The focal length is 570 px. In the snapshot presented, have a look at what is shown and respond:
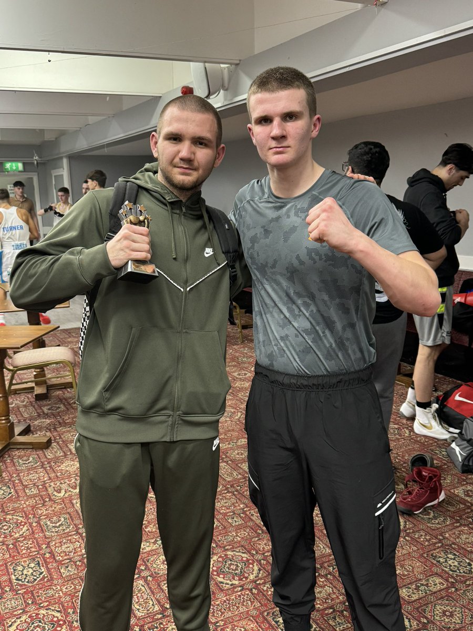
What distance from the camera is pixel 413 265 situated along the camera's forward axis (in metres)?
1.47

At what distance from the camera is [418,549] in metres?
2.79

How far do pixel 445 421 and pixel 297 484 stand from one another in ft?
8.72

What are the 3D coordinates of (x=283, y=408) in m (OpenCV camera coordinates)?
(0.15, 0.29, 1.76)

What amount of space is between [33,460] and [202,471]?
2652mm

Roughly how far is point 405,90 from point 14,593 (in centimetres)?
561

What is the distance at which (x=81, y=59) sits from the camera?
7230mm

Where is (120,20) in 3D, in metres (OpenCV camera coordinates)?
(-0.99, -2.51, 4.84)

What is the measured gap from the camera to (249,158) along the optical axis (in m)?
11.0

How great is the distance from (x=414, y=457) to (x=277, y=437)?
1.91m

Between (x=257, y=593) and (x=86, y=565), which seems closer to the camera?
(x=86, y=565)

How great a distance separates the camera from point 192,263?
5.46 feet

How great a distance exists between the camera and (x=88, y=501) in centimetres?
166

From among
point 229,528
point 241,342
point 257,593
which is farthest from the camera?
point 241,342

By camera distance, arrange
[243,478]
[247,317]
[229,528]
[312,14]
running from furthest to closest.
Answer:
[247,317] → [312,14] → [243,478] → [229,528]

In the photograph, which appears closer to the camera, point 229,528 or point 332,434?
point 332,434

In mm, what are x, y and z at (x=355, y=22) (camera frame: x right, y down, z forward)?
(900, -2221, 4305)

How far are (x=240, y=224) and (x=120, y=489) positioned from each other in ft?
2.96

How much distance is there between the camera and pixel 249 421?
74.5 inches

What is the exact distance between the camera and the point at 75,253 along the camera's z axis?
154cm

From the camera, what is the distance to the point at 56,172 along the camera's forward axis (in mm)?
15742

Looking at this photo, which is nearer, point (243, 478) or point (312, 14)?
point (243, 478)

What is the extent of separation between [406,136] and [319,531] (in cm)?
584
